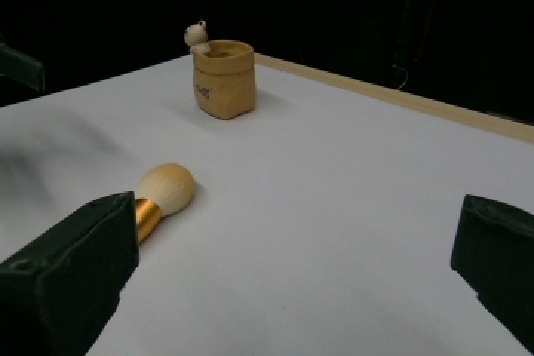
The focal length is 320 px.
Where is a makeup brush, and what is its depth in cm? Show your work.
Pixel: (165, 190)
Opposite edges: (141, 178), (170, 213)
Span in the image = √((170 - 141)² + (213 - 178)²) = 45 px
Real span ≈ 3.7 cm
Distance from the camera = focal length · real span / span in the image = 320 · 3.7 / 45 = 26.3 cm
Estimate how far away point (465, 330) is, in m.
0.181
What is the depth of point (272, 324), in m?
0.191
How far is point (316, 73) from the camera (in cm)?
58.8
